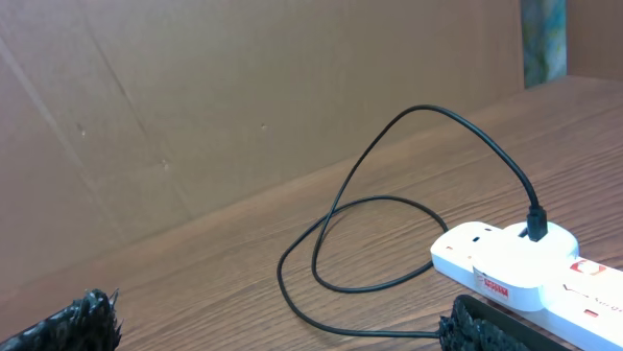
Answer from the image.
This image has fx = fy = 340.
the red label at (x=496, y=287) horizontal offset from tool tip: Right: 15.6 cm
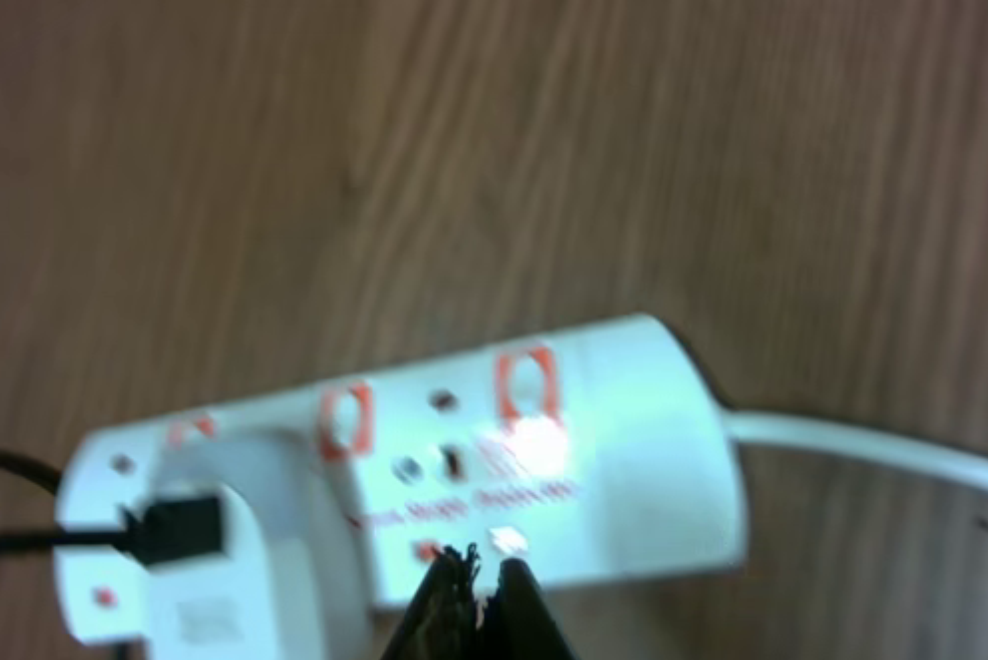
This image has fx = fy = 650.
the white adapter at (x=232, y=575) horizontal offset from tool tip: Left: 6.3 cm
